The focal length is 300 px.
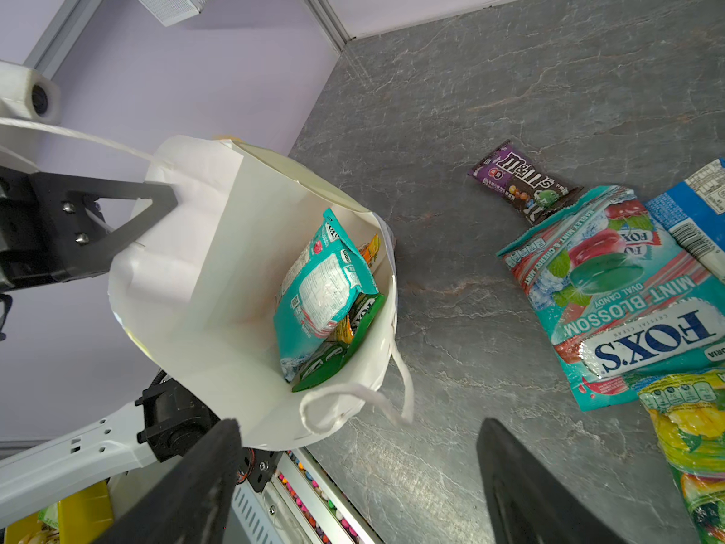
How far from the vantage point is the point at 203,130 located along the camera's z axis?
589 mm

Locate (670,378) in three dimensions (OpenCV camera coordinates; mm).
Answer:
(229, 74, 234)

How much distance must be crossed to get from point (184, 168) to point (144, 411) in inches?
11.93

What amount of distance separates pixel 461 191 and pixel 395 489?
346 mm

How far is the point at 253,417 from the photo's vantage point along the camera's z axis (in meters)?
0.239

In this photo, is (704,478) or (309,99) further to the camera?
(309,99)

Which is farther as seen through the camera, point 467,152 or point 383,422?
point 467,152

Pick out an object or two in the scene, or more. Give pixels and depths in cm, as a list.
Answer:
- teal packet (322,292): 29.1 cm

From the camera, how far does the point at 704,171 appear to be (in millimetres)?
262

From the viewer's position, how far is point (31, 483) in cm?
31.0

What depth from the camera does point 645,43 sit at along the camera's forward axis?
1.160ft

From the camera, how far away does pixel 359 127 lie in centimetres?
58.6

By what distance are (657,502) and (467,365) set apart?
6.31 inches

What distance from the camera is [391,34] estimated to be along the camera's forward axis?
639 millimetres

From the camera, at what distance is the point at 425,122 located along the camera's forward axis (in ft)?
1.626

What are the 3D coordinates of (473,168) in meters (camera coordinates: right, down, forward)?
(0.145, -0.126, 0.399)

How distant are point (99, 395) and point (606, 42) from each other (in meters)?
0.999

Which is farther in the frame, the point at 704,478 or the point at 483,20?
the point at 483,20
